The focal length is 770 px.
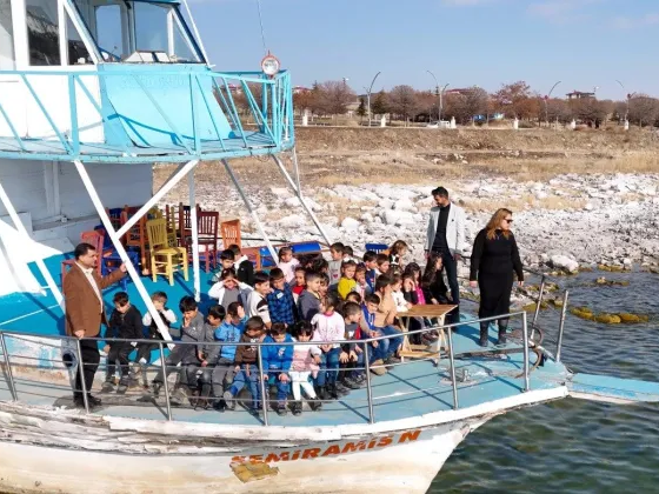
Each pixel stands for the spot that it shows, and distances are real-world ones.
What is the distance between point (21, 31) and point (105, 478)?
546 cm

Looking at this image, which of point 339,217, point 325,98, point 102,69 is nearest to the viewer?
point 102,69

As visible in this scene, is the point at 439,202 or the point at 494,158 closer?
the point at 439,202

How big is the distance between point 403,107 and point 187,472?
6669cm

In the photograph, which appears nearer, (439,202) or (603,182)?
(439,202)

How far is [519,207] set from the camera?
2970 cm

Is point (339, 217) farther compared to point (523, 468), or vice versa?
point (339, 217)

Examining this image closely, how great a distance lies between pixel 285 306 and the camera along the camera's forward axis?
8.71 metres

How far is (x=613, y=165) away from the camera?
148 ft

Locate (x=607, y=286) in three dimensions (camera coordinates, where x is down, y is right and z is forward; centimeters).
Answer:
(104, 731, 2025)

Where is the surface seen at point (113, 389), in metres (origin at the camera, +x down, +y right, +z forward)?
(1.48, -2.24, 8.00)

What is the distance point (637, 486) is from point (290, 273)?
523 cm

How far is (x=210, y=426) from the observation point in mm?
7248

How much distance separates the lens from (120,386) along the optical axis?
314 inches

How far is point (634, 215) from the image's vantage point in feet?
95.6

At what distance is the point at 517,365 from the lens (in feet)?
28.0

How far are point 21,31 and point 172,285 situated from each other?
3.73 metres

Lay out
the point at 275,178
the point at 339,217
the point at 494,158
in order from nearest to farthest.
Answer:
the point at 339,217 → the point at 275,178 → the point at 494,158

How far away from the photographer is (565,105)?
79.9m

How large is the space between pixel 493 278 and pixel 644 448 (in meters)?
4.08

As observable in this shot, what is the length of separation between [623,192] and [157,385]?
3071 cm

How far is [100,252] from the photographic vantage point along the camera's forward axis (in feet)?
32.8

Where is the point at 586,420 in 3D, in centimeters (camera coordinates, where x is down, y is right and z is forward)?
(268, 398, 1192)
